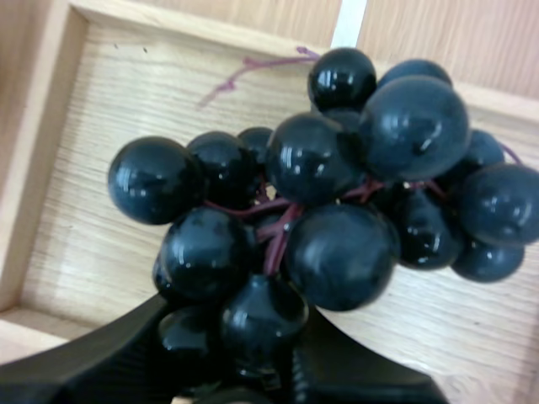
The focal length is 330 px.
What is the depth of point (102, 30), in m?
0.16
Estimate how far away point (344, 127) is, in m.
0.08
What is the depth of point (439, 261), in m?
0.09
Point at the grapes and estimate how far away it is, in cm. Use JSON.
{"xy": [312, 186], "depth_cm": 8.0}
